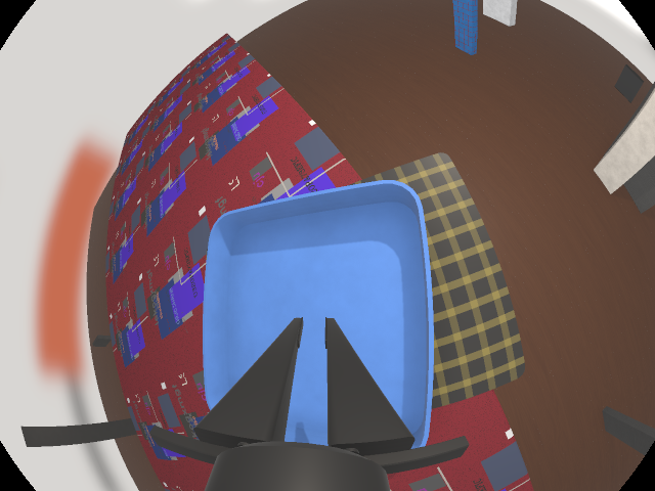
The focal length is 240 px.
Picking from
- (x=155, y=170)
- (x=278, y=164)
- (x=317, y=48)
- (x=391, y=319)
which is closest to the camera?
(x=391, y=319)

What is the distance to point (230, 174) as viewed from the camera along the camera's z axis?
43.1 cm

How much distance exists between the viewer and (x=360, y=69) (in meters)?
1.481

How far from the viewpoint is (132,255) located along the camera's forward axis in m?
0.533

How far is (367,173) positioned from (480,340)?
112.4 cm

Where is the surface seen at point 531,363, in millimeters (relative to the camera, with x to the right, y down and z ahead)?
(925, 535, 694)

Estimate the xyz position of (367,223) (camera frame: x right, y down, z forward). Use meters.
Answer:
(0.052, -0.028, 0.300)

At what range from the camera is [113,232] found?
0.656m

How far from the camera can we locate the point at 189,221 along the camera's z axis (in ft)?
1.462

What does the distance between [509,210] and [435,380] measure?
3.507ft

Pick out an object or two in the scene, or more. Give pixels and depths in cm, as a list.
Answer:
- bin [315, 278]: 30.7 cm

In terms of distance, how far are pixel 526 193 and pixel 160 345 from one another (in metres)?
1.535

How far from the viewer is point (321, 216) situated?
1.073ft

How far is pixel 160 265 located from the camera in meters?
0.456

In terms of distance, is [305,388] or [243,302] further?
[243,302]

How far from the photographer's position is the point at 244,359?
1.031ft

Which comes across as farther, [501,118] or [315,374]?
[501,118]

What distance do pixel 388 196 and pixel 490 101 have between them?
1.489m
